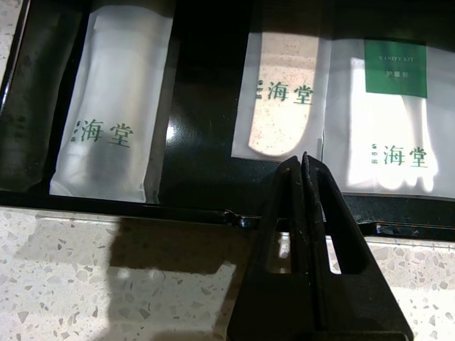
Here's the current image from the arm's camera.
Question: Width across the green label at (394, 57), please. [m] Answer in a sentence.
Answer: My estimate is 0.028 metres.

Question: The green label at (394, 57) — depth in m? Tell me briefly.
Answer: Maybe 0.154 metres.

